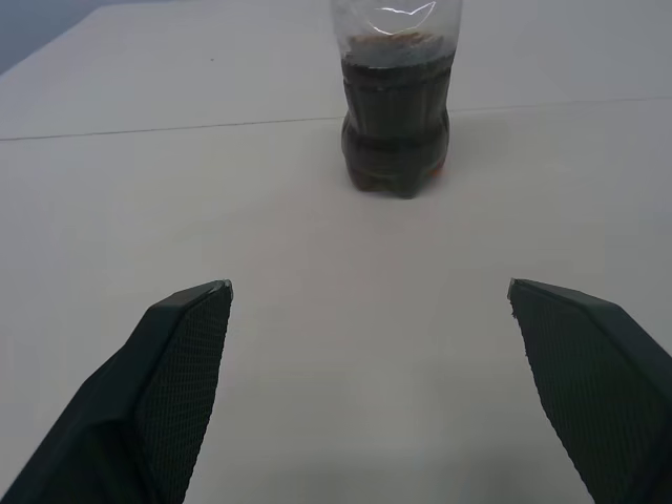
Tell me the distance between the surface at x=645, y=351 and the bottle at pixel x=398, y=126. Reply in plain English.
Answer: Estimated: 6.1 in.
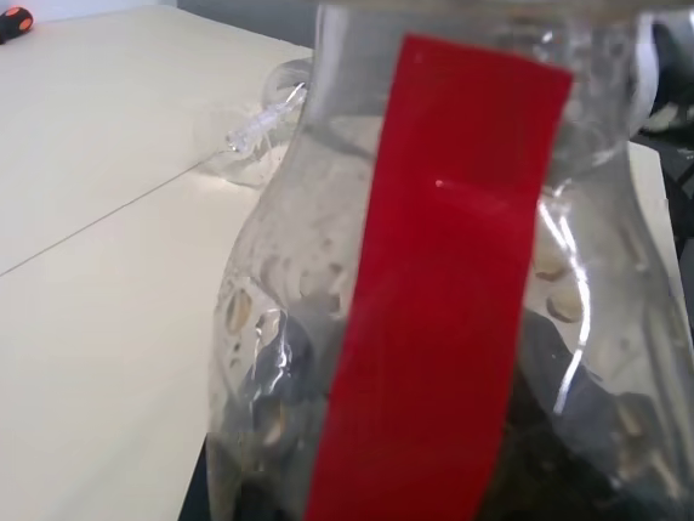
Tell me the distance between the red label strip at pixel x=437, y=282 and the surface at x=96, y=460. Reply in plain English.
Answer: Estimated: 7.5 in.
